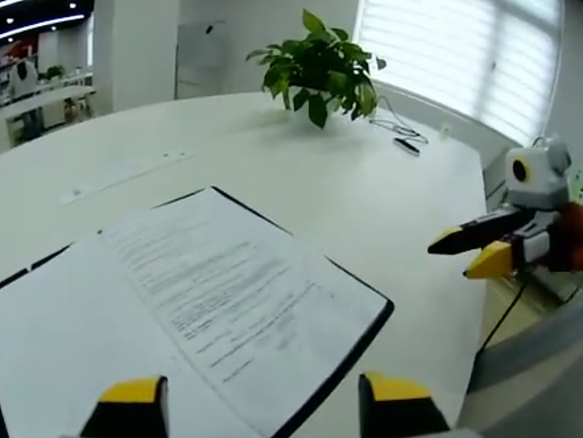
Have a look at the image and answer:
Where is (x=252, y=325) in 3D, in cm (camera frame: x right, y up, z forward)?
(-3.3, -9.2, 22.7)

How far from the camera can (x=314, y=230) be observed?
381 mm

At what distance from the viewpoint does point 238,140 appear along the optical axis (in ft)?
2.13

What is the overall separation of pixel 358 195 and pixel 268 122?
18.50 inches

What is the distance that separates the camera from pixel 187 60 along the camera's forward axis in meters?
2.92

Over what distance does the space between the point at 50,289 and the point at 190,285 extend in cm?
16.4

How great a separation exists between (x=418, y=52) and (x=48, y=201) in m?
2.46

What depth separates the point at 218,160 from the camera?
53.1 cm

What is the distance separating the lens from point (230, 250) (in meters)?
0.30

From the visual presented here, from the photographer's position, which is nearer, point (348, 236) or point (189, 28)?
point (348, 236)

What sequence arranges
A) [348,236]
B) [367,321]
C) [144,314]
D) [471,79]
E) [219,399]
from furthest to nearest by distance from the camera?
[471,79], [348,236], [367,321], [144,314], [219,399]

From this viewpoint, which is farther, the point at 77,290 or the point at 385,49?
the point at 385,49

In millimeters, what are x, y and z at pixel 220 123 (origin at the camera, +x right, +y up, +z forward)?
(-200, 286, 767)

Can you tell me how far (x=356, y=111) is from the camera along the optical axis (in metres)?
0.87

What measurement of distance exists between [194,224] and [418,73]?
7.543ft

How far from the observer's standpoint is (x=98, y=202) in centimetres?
35.6

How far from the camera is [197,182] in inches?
17.43

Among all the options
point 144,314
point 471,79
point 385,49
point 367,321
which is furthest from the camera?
point 385,49

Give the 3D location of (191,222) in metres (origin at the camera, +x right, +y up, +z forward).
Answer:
(-0.126, -0.003, 0.338)

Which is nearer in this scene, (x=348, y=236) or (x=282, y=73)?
(x=348, y=236)

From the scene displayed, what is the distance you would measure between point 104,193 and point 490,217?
548mm

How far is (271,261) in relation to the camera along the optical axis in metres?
0.30

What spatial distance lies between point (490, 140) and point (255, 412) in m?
2.38
